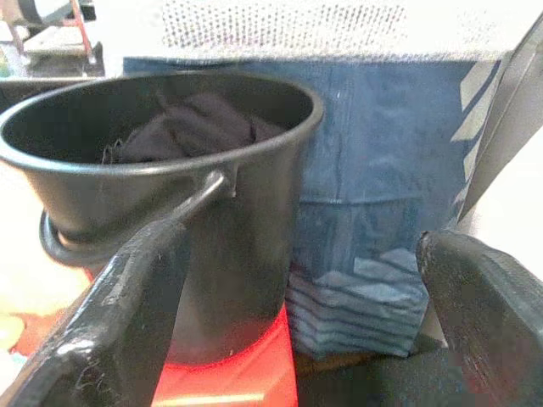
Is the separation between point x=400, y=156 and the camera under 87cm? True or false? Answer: True
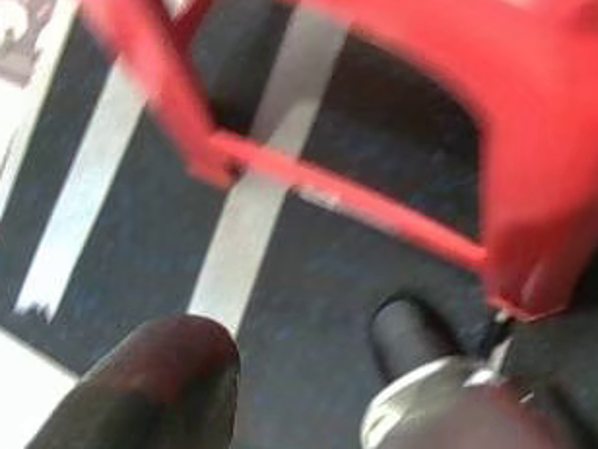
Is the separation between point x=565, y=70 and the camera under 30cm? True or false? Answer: True
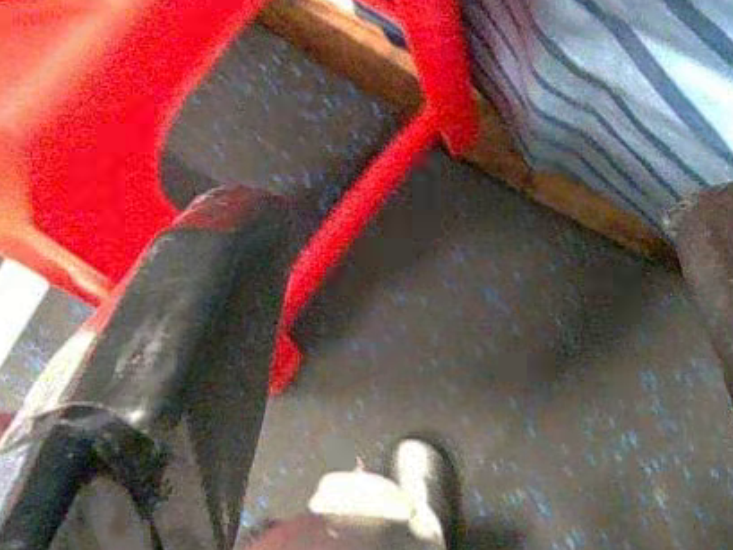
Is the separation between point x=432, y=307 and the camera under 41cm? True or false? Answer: False
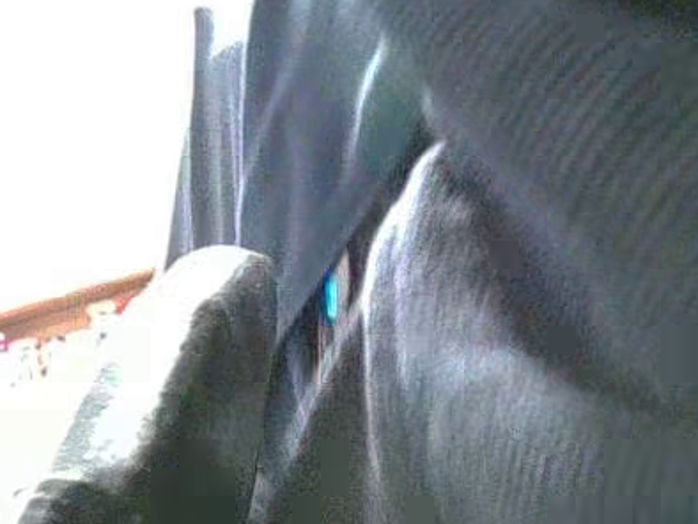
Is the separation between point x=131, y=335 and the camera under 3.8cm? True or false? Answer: False
